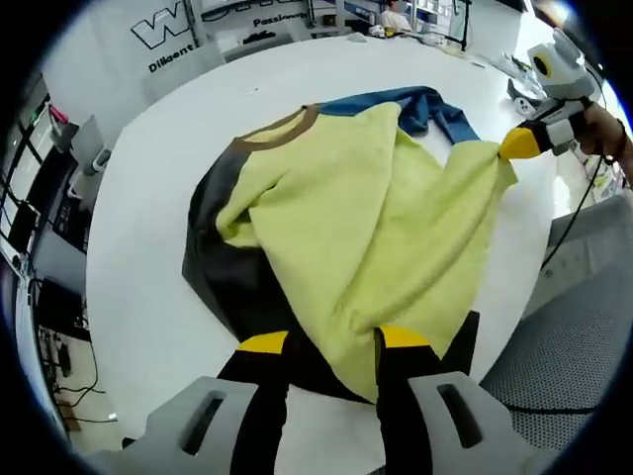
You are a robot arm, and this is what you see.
In terms of distance to the camera, between the white table at (x=159, y=147) and point (x=340, y=290) the larger belongs to the white table at (x=159, y=147).
The distance between the lens and point (x=475, y=117) is 284 millimetres.
The estimated depth of point (x=249, y=266) from the camera is 151 millimetres.
Point (x=254, y=164) has a depth from the camera of 229 millimetres.
Relative to the camera, point (x=173, y=244) sits at a depth of 194 millimetres.
Between point (x=271, y=224) and point (x=312, y=253), the one that comes first in depth is point (x=312, y=253).
